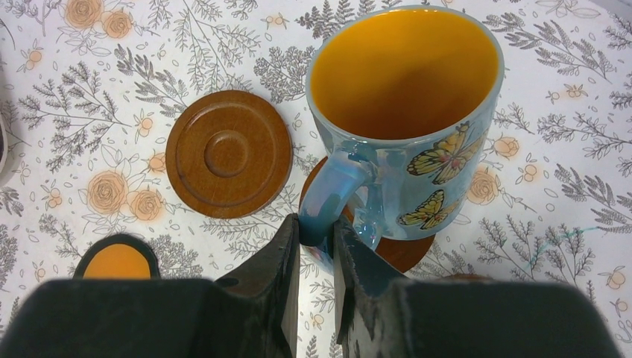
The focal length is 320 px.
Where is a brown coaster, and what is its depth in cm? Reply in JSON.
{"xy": [229, 145], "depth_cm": 27.6}
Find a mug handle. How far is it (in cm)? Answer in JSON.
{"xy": [343, 174], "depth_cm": 12.8}
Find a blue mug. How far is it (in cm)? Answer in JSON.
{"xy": [407, 70], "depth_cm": 16.8}
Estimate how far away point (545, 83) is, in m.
0.26
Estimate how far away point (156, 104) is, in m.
0.29
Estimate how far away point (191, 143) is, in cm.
27.6
